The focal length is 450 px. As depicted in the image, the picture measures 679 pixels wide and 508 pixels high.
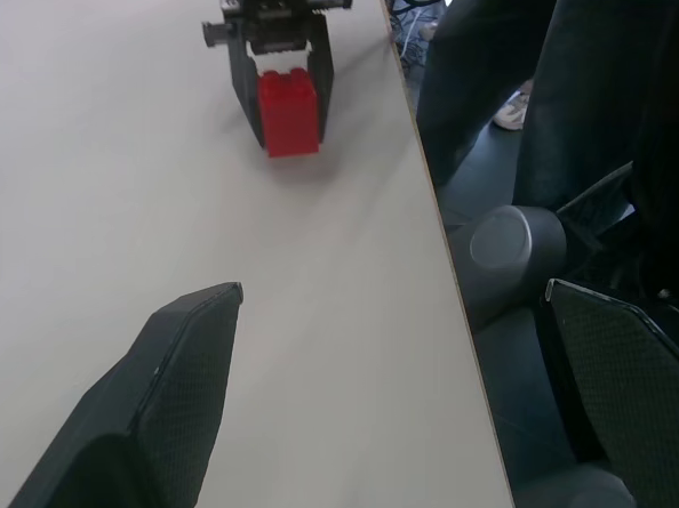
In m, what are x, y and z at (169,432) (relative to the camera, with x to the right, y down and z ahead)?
(-0.024, 0.025, 0.064)

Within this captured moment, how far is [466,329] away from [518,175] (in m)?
0.371

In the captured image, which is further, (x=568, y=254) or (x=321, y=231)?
(x=568, y=254)

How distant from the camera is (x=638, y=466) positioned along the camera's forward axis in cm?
7.0

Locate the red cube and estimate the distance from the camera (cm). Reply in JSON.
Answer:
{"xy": [287, 112], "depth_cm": 24.5}

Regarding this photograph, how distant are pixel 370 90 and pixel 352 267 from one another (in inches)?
5.67

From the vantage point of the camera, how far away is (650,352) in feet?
0.226

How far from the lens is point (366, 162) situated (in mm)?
277

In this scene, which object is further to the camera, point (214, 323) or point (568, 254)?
point (568, 254)

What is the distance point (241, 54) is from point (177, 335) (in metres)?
0.226

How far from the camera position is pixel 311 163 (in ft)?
0.901

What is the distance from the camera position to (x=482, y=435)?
0.190 meters

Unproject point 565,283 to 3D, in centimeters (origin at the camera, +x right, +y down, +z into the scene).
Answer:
(4.9, 0.6, 9.6)

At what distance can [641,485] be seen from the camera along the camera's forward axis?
0.069m

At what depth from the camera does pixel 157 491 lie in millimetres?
61

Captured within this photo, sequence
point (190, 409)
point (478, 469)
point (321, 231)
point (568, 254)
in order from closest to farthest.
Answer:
point (190, 409) → point (478, 469) → point (321, 231) → point (568, 254)

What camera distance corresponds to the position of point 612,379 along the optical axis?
77 mm

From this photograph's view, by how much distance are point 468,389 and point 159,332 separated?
0.163 meters
